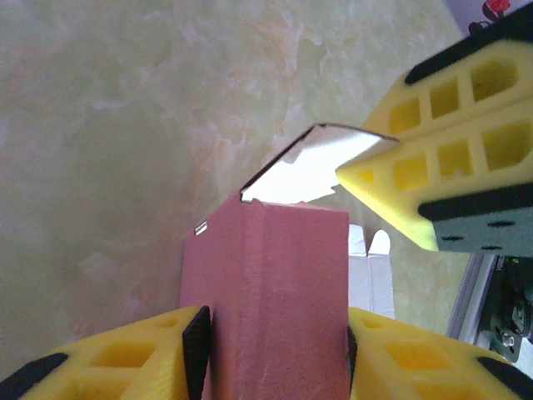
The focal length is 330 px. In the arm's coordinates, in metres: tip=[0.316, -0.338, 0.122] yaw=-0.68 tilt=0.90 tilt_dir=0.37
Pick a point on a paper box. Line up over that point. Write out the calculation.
Paper box: at (279, 292)
Where the gripper would land: (270, 302)
Offset right in the image ≈ -0.012 m, after correcting for the viewing angle (in raw pixels, the point is right of the landing spot)
Offset up in the image ≈ 0.003 m
Image right, in the arm's axes = (cos(yaw), sin(yaw)) = (cos(-0.68), sin(-0.68)) = (0.778, -0.629)
Image up, in the arm's axes = (-sin(yaw), cos(yaw)) = (0.629, 0.778)
Move = offset right × image right + offset up × image up = -0.012 × (0.778, -0.629) + 0.003 × (0.629, 0.778) = (-0.007, 0.010) m
Target = tip + move = (0.316, -0.338) + (-0.007, 0.010) = (0.309, -0.328) m
Distance to move = √((-0.007)² + 0.010²) = 0.012 m
Lined up already (within 0.02 m)? 0.012 < 0.02, so yes
